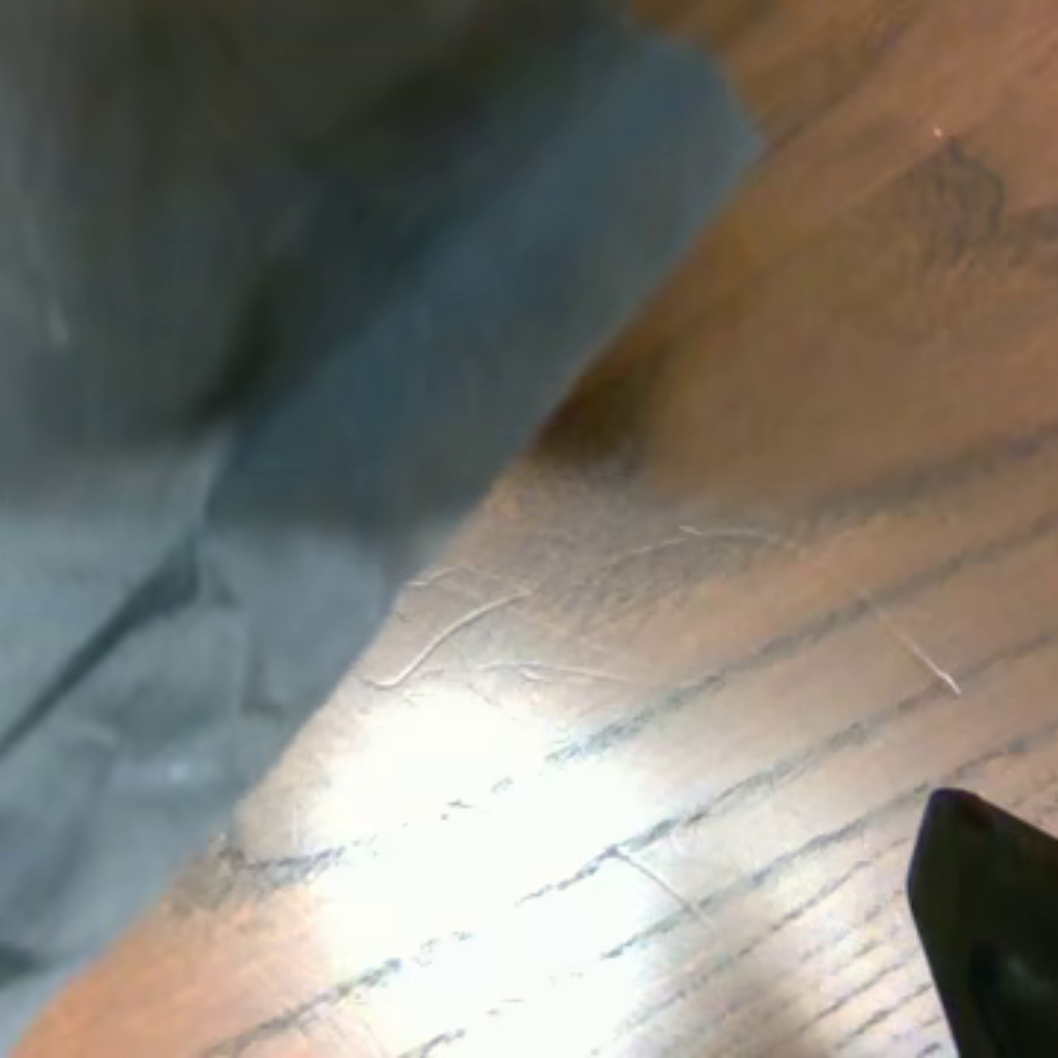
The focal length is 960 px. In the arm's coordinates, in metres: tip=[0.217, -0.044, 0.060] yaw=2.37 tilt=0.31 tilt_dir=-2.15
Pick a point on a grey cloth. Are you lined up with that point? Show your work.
Grey cloth: at (63, 310)
Spot straight below the gripper: (461, 672)
Offset right in the picture ≈ -0.068 m
Offset up in the picture ≈ 0.062 m
Picture right, in the arm's axes = (cos(yaw), sin(yaw)) = (cos(2.37), sin(2.37)) = (-0.717, 0.697)
Picture up, in the arm's axes = (-sin(yaw), cos(yaw)) = (-0.697, -0.717)
Move = offset right × picture right + offset up × picture up = -0.068 × (-0.717, 0.697) + 0.062 × (-0.697, -0.717) = (0.006, -0.092) m
Goal = tip + move = (0.217, -0.044) + (0.006, -0.092) = (0.223, -0.136) m
Length of the move = √(0.006² + (-0.092)²) = 0.092 m
Lined up (within 0.02 m)? 0.092 ≥ 0.02, so no
